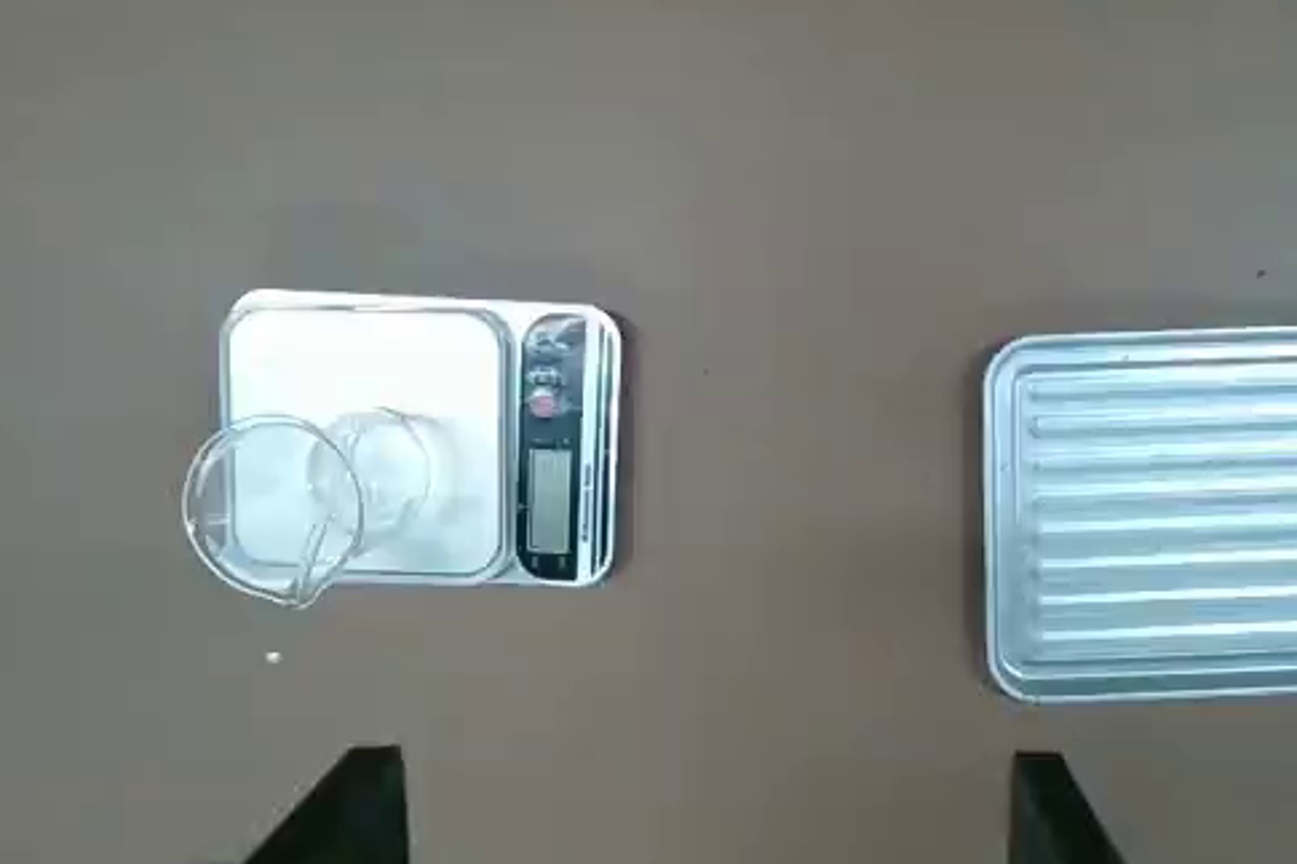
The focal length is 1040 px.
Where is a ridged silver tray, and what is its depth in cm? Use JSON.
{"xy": [1226, 509], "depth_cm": 56.0}
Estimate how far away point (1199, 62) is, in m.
0.539
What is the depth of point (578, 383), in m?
0.538
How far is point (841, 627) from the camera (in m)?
0.568
